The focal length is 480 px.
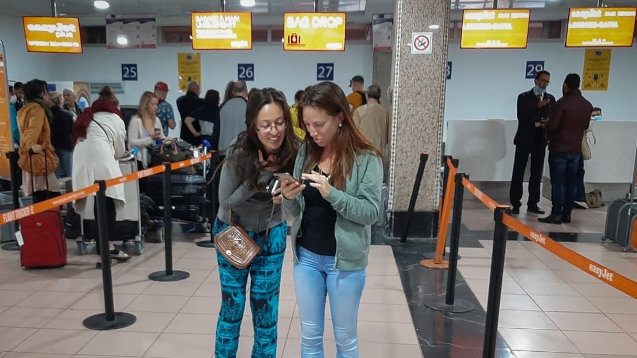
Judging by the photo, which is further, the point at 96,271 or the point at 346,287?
the point at 96,271

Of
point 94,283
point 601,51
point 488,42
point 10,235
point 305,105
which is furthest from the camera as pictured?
point 601,51

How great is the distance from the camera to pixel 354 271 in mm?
1979

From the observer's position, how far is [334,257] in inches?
77.6

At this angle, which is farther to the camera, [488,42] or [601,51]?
[601,51]

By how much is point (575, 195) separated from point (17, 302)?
22.0 ft

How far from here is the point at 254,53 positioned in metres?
11.6

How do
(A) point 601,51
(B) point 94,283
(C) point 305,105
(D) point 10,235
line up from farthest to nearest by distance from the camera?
(A) point 601,51 → (D) point 10,235 → (B) point 94,283 → (C) point 305,105

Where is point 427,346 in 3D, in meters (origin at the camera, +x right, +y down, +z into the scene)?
(0.68, 1.05, 3.03)

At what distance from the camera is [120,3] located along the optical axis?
9906 millimetres

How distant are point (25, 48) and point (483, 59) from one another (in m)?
10.5

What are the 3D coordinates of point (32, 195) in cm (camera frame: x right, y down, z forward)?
(-326, 19, 552)

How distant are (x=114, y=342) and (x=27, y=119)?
299 cm

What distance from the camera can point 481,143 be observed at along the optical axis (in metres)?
7.81

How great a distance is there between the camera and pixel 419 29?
200 inches

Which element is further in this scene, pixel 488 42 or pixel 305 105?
pixel 488 42

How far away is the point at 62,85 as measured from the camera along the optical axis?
11.0m

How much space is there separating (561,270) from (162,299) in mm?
3591

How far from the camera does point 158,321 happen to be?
3.33m

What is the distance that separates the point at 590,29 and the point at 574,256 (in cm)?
672

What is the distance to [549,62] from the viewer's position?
11039 millimetres

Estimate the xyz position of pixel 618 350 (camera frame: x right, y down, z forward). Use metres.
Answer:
(1.91, 1.09, 3.07)

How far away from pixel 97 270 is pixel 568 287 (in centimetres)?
414
